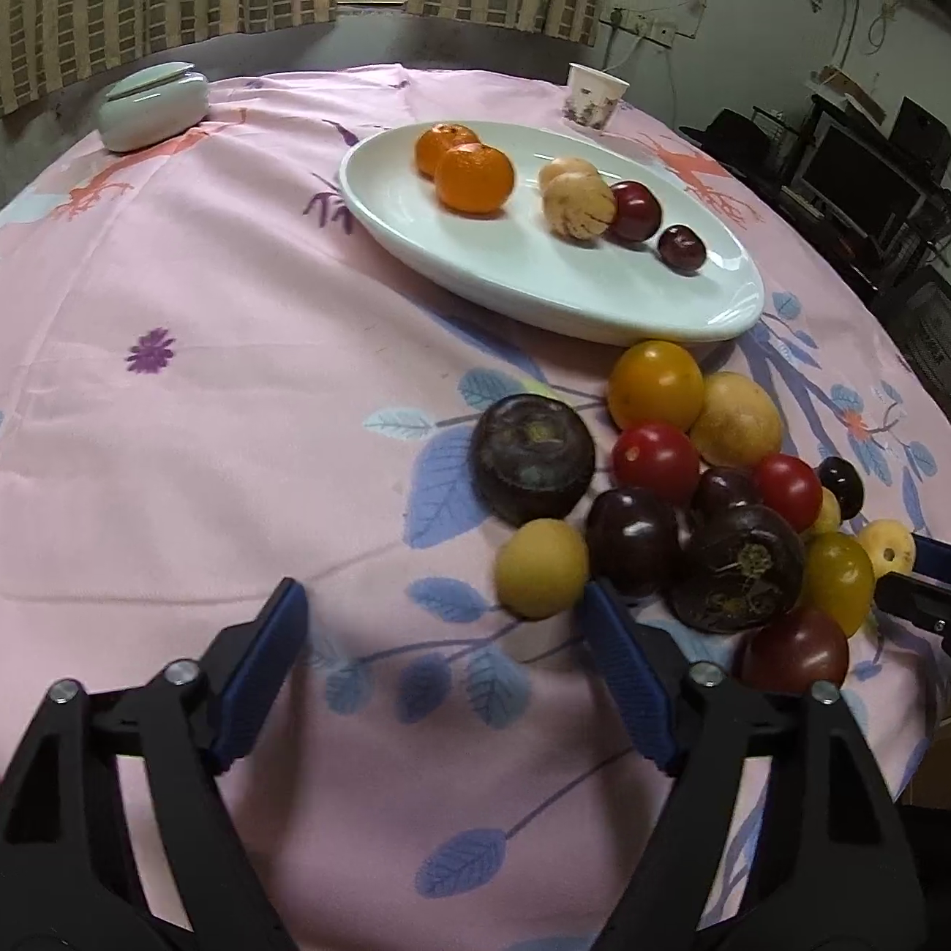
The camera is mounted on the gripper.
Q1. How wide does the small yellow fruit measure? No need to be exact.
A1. Looks like 3 cm.

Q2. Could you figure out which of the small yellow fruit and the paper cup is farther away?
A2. The paper cup is more distant.

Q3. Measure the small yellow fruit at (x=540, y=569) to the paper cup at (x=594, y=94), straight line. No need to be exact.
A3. ~53 cm

